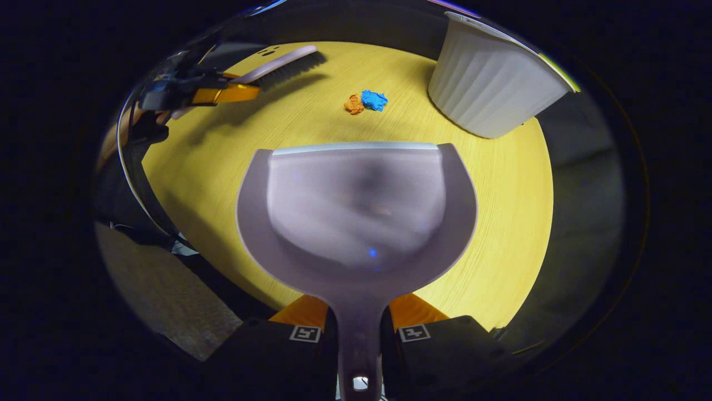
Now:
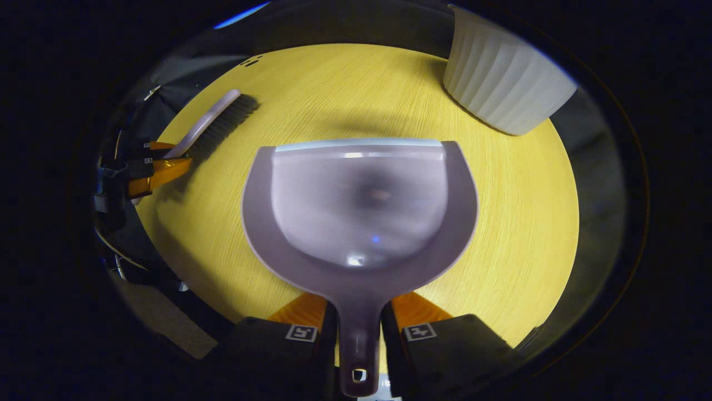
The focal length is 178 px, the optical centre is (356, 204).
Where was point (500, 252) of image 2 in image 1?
[468, 256]
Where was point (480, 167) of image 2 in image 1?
hidden
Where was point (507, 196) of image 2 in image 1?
[487, 197]
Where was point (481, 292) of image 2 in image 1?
[439, 295]
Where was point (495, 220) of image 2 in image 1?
hidden
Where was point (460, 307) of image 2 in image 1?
hidden
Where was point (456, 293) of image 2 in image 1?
hidden
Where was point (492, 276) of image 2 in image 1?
[453, 280]
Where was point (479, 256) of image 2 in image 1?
hidden
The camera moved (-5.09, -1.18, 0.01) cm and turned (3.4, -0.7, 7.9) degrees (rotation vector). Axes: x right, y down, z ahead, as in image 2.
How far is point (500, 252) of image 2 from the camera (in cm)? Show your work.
Match in image 1: (468, 256)
Lens distortion: too large to triangulate
Depth ~ 19.6 cm
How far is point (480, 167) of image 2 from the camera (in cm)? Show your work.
Match in image 1: hidden, so can't triangulate
Depth ~ 22.8 cm
